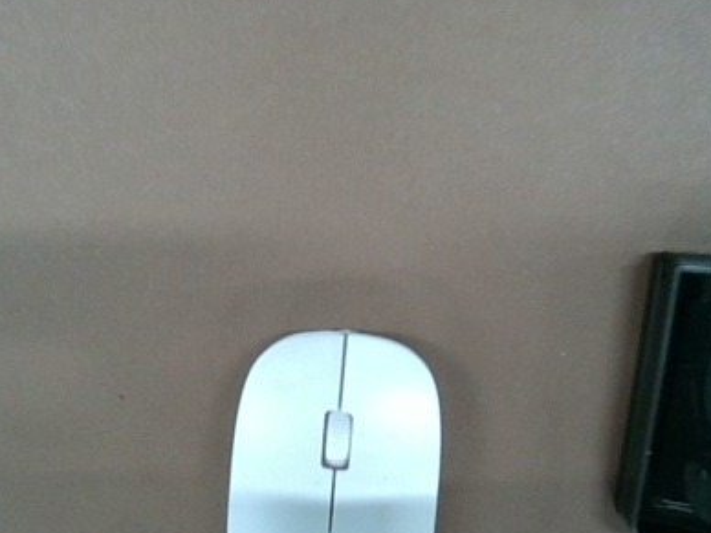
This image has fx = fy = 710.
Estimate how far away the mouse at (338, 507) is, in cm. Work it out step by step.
True size ≈ 5.5 cm
Edge pixels: (230, 499), (434, 515)
Size in the image = √((434 - 230)² + (515 - 499)²) = 205 px
Depth = focal length × true size / size in the image = 710 × 5.5 / 205 = 19.0 cm
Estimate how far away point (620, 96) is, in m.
0.185
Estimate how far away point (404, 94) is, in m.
0.188
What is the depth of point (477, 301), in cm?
19.9
